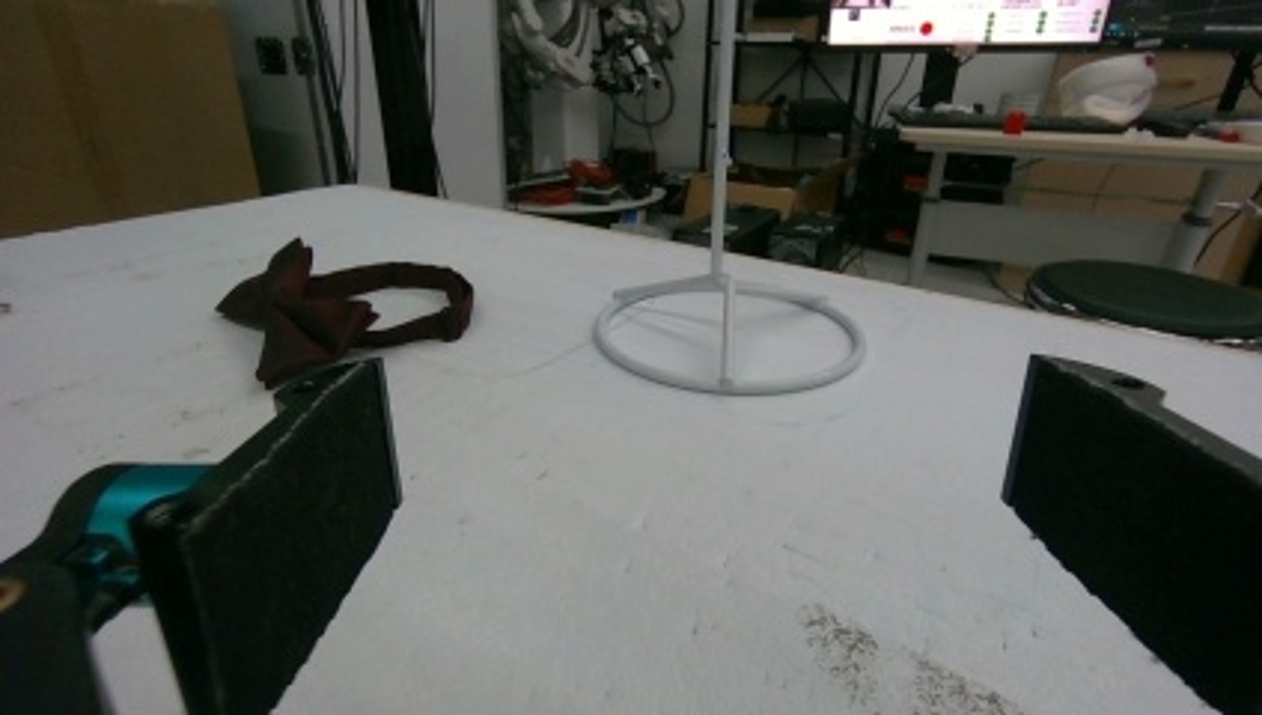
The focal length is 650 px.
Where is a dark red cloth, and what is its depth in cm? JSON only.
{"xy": [290, 305], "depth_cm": 30.1}
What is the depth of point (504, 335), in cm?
33.4
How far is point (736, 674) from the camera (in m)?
0.15
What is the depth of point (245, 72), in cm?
219.7
